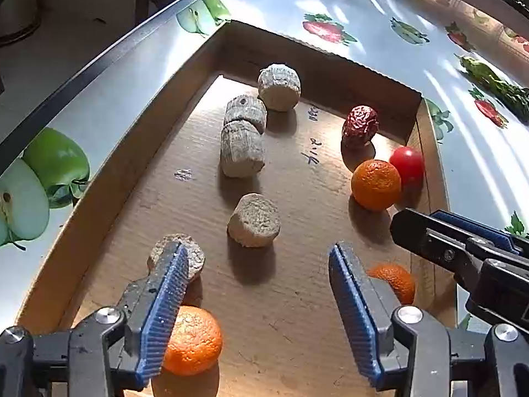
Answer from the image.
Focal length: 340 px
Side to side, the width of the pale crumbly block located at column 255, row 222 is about 27 mm.
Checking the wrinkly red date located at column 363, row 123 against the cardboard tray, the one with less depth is the cardboard tray.
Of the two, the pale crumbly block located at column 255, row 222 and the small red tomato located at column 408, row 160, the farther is the small red tomato.
